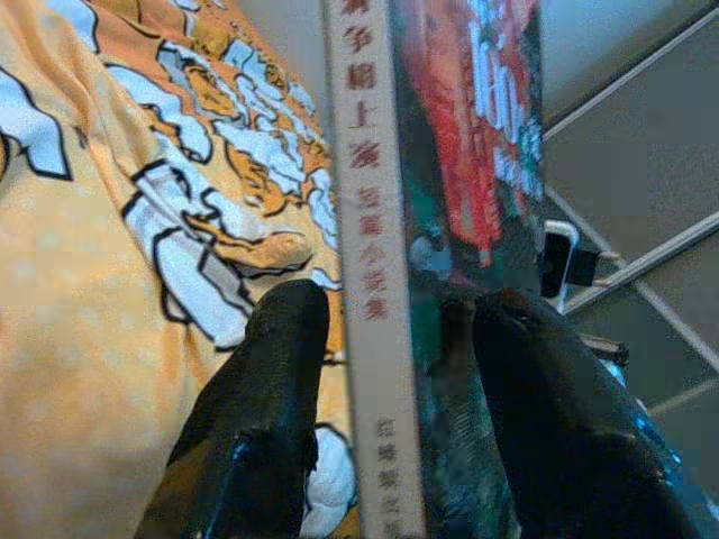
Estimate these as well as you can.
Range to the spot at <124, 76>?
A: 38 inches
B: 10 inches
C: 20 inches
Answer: C: 20 inches
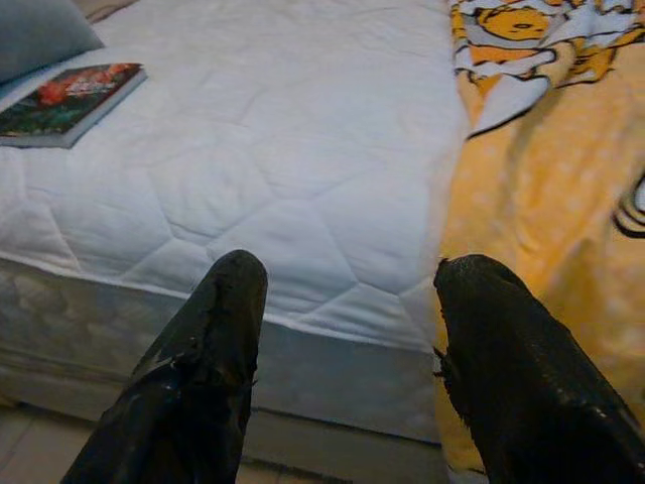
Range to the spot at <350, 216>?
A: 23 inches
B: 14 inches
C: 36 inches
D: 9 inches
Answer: B: 14 inches
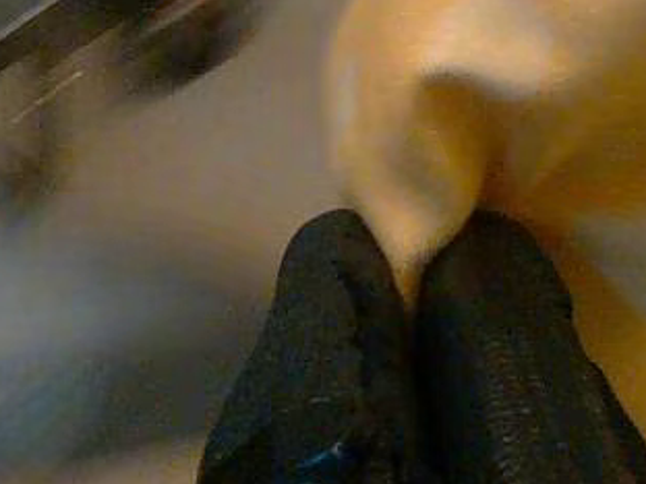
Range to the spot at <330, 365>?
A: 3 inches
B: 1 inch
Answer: A: 3 inches
